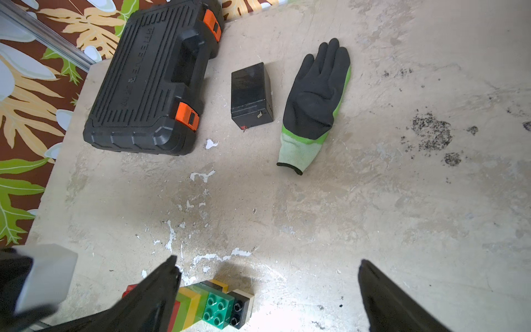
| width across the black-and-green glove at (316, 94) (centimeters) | 9.6 |
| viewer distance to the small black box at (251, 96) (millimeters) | 340 |
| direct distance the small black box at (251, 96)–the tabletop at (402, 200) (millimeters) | 285 |
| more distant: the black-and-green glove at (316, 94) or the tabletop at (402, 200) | black-and-green glove |
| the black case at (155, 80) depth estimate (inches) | 15.5 |
